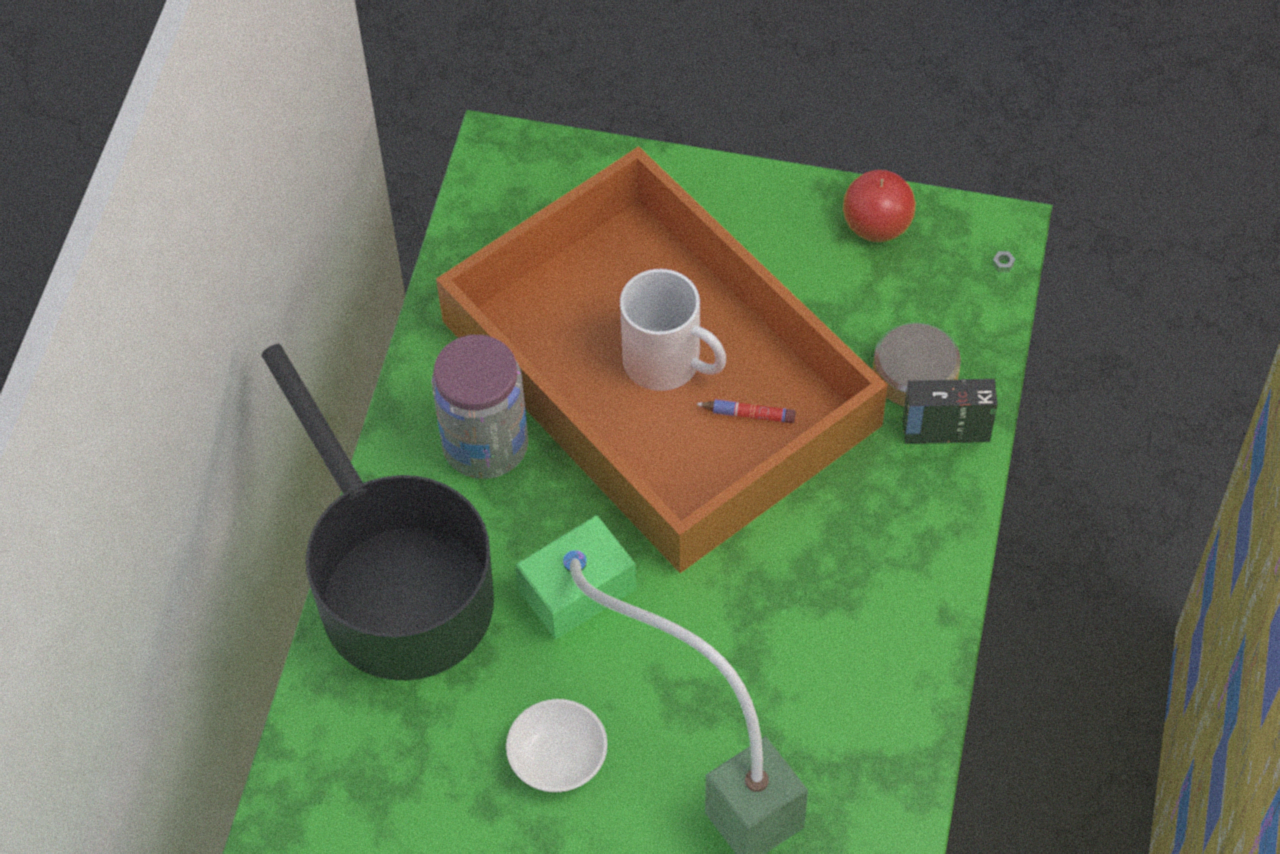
Query: Please report the distance between the lens and the nut @ (1005, 257). [feet]
Result: 8.3 ft
Query: Please report the distance between the lens and the point at (546, 211). [feet]
Result: 8.2 ft
Query: Please report the distance between the lens and the bowl @ (556, 745). [feet]
Result: 7.4 ft
Query: Please report the distance between the lens and the point at (56, 229). [feet]
Result: 12.1 ft
Query: Please report the distance between the lens and the can @ (914, 357). [feet]
Result: 8.0 ft
Query: Please report the distance between the lens and the point at (697, 79). [feet]
Result: 12.5 ft
Query: Need depth of the point at (893, 164) from the camera. [feet]
Result: 12.2 ft
